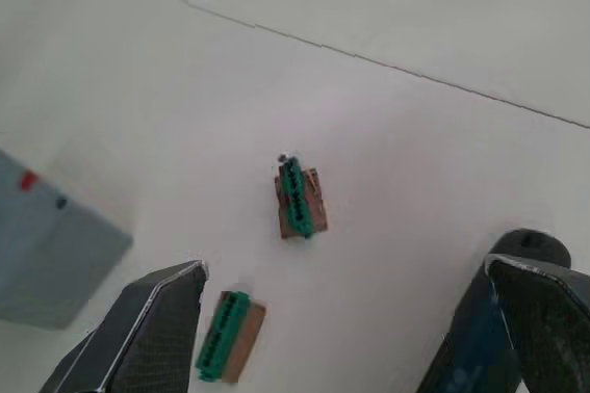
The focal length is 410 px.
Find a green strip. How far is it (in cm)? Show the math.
Position in the image: (228, 321)
Edges: (204, 380), (239, 292)
Span in the image = sqrt((239 - 204)**2 + (380 - 292)**2) = 95 px
True span ~ 4.4 cm
Depth = focal length * true span / span in the image = 410 * 4.4 / 95 = 19.0 cm
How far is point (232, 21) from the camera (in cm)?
29.4
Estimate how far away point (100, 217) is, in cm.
21.5
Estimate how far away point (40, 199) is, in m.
0.193
